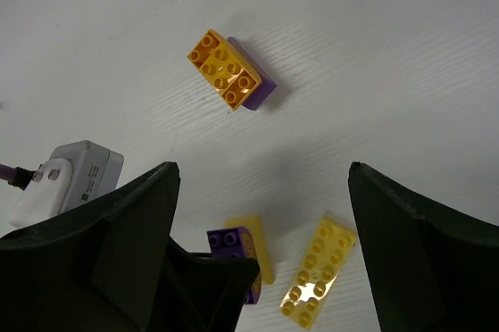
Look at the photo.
Q: Which way along the image's horizontal axis does the yellow brick seen at x=331, y=243 need to go to meet the orange-yellow lego seen at x=220, y=63? Reply with left or right.
A: Left.
Q: Which way does the orange-yellow lego seen at x=220, y=63 have to go in the picture to reach the yellow brick seen at x=331, y=243? Up or down?
A: Down.
Q: Quick check: is the orange-yellow lego seen at x=220, y=63 too wide for fingers that open to 7 centimeters?
A: No.
Q: Tell me the move, in the camera's own directions (left/right, up/down, forward/back), that brings the orange-yellow lego seen at x=220, y=63 to where the purple brick seen at x=268, y=86 is. No need to be exact.
A: Right 4 centimeters; down 2 centimeters; forward 1 centimeter.
Q: Is the yellow brick seen at x=331, y=243 narrow enough to fit between the fingers when they open to 7 centimeters?
A: Yes.
